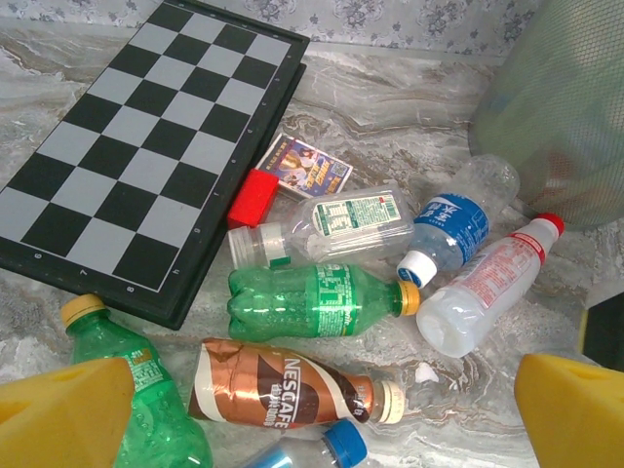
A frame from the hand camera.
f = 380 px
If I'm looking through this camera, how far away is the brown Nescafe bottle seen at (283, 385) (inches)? 10.6 inches.
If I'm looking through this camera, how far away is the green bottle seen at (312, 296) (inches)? 11.7 inches.
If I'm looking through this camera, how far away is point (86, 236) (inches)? 12.3 inches.
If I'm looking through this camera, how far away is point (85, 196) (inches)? 12.9 inches.
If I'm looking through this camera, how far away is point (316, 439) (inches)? 12.1 inches.
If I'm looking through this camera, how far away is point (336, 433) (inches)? 10.9 inches.
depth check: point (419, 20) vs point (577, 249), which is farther Point (419, 20).
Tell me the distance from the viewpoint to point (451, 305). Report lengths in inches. 12.1 inches.
